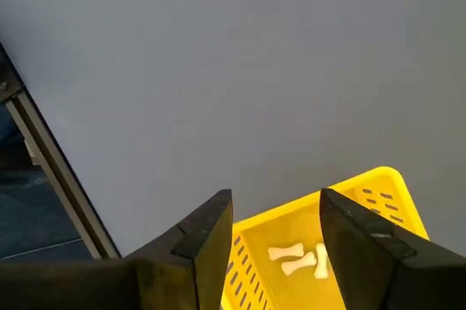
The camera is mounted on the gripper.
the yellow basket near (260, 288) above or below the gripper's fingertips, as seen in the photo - Below.
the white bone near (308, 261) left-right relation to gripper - Right.
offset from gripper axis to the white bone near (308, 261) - Right by 2.9 cm; down by 8.6 cm.
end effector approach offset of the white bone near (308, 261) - 6.5 cm.
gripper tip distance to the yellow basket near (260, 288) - 11.7 cm.
